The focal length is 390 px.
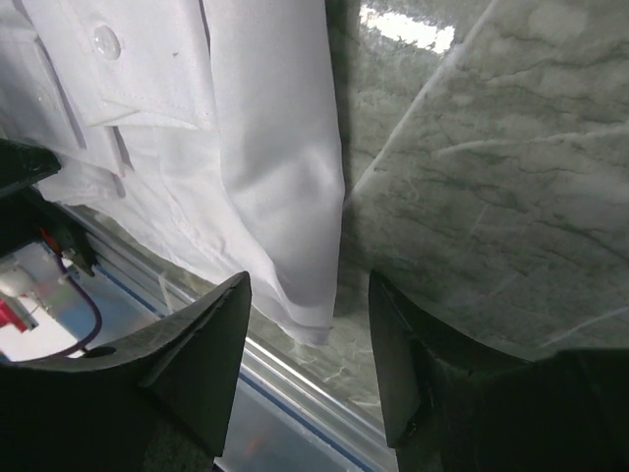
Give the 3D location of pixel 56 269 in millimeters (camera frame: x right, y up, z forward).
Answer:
(-334, -45, 480)

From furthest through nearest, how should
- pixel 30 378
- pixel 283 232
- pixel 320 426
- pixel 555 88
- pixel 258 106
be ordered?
1. pixel 320 426
2. pixel 283 232
3. pixel 258 106
4. pixel 555 88
5. pixel 30 378

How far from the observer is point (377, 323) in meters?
0.121

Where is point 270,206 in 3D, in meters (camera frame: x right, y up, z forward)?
(-0.017, 0.009, 0.129)

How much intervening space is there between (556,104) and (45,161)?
26.8 centimetres

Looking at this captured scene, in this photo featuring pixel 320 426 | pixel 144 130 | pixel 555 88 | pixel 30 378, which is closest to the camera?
pixel 30 378

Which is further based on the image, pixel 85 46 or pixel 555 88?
pixel 85 46

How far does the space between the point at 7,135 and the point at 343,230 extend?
0.883 feet

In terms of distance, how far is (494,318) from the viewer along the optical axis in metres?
0.126

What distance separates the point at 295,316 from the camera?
0.153 metres

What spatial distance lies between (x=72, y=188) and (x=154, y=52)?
0.164 metres

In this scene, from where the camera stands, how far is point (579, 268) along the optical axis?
0.328 ft

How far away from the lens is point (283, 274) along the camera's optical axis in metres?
0.142

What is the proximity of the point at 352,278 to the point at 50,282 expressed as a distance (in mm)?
588

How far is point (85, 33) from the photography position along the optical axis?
14.4 cm

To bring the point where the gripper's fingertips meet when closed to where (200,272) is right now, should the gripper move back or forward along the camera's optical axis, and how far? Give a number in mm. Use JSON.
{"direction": "forward", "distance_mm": 69}

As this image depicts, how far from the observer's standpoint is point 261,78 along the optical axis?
10.1cm

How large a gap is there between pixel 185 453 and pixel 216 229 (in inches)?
4.27

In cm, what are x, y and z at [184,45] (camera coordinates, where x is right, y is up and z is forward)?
(-4.4, 5.9, 12.1)

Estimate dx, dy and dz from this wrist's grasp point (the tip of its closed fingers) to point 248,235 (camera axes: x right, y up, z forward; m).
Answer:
(-0.026, 0.018, 0.014)

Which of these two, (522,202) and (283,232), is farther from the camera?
(283,232)

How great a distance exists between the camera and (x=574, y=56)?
0.076 m

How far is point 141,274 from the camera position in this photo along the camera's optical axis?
31.5 centimetres

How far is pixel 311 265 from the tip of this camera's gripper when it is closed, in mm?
11

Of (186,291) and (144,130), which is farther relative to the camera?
(186,291)

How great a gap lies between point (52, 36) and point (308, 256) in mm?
140

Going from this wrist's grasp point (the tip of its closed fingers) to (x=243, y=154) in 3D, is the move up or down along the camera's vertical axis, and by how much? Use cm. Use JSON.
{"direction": "up", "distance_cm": 4.2}
